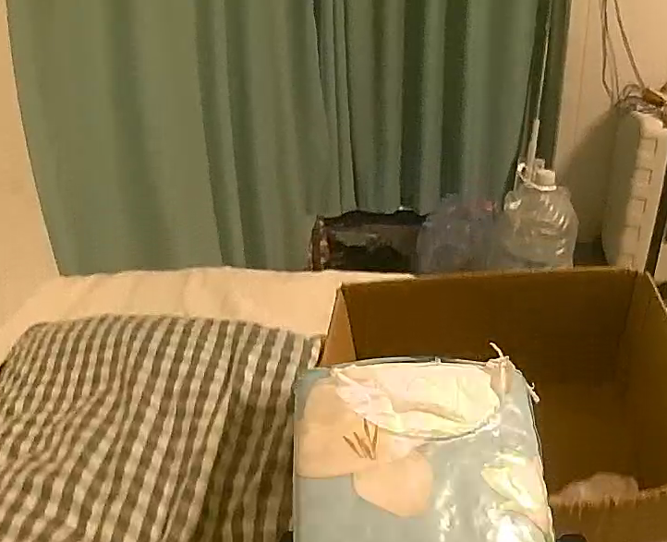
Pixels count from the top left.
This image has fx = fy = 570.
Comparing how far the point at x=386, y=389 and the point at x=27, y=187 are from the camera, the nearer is the point at x=386, y=389.
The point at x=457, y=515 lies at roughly 3.8 in from the camera.
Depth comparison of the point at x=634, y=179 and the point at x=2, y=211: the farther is the point at x=634, y=179.
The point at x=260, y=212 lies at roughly 65.1 in from the camera.
